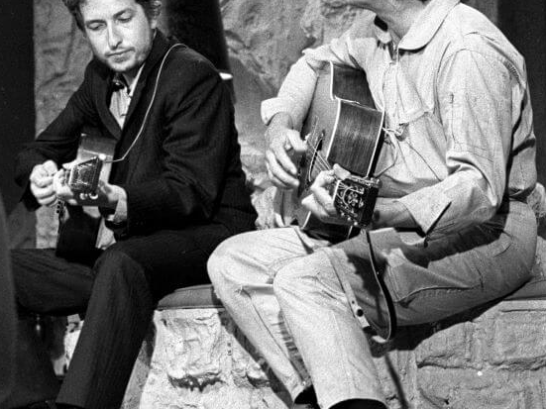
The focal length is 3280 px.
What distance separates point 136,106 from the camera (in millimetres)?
8302

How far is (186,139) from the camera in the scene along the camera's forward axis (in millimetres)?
8140

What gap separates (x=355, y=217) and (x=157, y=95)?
1.43 m

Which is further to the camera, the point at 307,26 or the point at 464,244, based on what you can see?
the point at 307,26

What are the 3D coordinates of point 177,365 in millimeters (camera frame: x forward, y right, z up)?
(7957, -230, -391)

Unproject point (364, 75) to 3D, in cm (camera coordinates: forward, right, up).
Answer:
(797, 22, 31)

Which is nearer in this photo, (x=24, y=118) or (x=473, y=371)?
(x=473, y=371)

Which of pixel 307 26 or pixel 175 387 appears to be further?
pixel 307 26

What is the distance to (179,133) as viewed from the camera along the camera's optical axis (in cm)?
816

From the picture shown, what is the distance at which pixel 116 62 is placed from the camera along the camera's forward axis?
8.29 m

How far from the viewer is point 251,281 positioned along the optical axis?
757 cm

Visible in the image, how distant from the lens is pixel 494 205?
23.2ft

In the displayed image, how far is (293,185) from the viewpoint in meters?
7.45

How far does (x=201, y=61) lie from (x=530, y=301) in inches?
45.8

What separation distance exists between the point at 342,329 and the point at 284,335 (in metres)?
0.35

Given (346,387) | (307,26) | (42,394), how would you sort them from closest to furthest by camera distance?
(346,387) < (42,394) < (307,26)

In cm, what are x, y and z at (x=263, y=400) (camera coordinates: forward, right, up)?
(780, -2, -47)

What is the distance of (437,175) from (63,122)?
1.63 m

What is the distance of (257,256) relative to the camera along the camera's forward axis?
7.58m

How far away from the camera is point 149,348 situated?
317 inches

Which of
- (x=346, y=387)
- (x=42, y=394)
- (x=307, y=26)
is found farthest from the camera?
(x=307, y=26)

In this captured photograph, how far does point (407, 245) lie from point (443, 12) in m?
0.65

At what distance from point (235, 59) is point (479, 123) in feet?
11.7
